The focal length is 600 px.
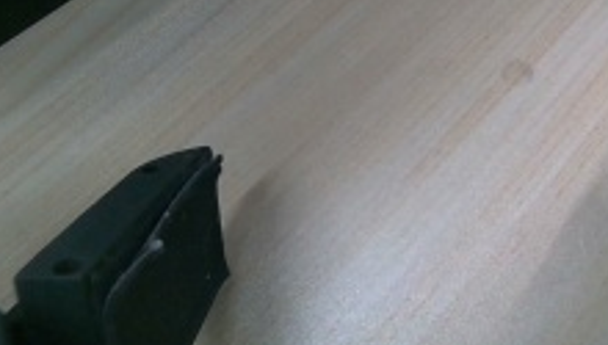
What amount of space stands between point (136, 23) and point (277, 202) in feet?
0.175

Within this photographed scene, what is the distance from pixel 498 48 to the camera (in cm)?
12.0

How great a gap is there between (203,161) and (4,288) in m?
0.046

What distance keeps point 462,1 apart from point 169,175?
3.06 inches

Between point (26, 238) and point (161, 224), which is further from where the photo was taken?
point (26, 238)

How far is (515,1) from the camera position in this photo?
125 millimetres

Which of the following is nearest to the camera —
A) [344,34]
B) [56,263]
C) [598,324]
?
[56,263]

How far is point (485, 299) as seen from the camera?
98 millimetres

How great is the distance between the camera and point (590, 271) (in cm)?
9.8

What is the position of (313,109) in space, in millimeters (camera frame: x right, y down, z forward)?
(2, -13, 119)

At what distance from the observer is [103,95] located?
0.126 metres

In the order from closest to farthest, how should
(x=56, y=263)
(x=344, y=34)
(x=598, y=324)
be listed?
(x=56, y=263)
(x=598, y=324)
(x=344, y=34)

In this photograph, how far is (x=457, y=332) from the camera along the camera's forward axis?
0.317 ft

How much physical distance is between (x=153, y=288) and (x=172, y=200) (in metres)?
0.012

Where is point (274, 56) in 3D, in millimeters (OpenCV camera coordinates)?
(-6, -24, 125)

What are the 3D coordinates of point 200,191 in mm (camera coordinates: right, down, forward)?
(-14, 3, 86)

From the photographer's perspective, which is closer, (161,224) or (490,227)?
(161,224)

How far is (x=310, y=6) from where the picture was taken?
13.0 cm

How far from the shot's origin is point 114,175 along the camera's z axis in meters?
0.117

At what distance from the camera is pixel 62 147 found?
12.1 centimetres

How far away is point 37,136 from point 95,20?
2.9 cm

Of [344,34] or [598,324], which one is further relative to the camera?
[344,34]

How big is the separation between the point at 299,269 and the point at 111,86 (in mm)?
55
